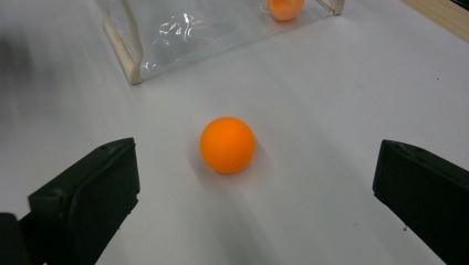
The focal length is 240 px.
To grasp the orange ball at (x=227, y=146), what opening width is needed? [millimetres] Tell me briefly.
Best guess: 38 millimetres.
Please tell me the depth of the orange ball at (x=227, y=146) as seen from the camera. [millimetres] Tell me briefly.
Estimated at 156 millimetres.
